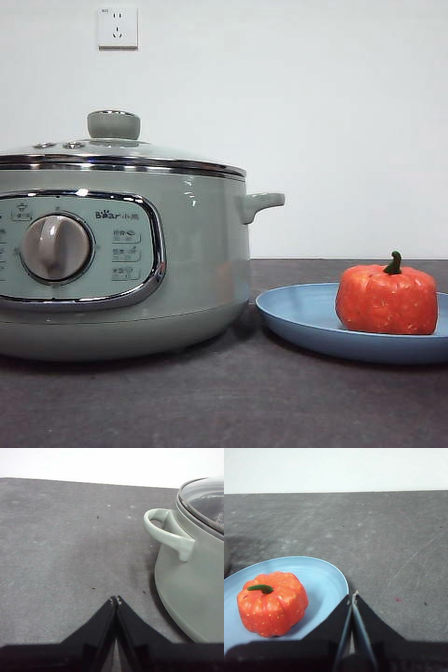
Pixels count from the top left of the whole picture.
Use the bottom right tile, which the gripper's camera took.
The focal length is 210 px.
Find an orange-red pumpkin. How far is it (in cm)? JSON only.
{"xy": [272, 603], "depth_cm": 23.1}
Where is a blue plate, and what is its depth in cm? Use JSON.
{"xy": [325, 576], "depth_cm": 33.7}
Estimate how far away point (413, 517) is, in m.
0.525
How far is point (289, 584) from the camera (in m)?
0.254
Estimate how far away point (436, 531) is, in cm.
45.6
